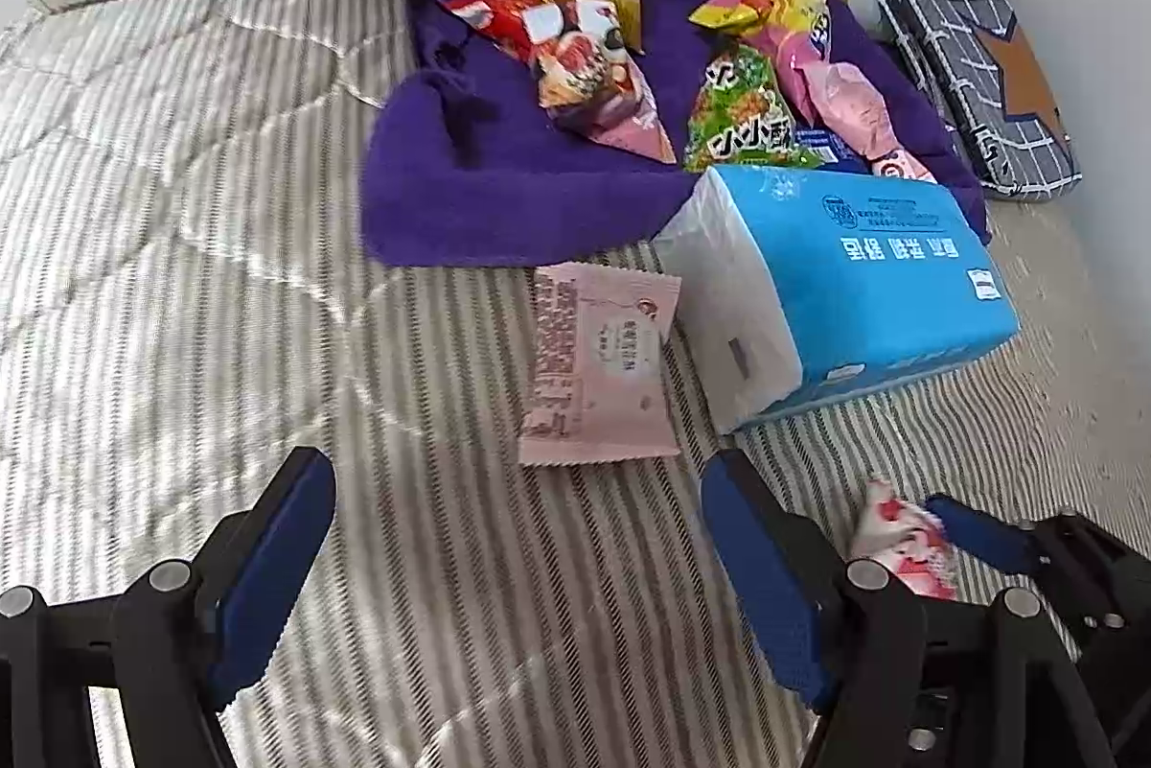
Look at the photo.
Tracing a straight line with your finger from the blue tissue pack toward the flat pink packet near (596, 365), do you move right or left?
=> left
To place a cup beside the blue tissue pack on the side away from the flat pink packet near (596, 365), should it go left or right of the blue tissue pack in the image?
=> right
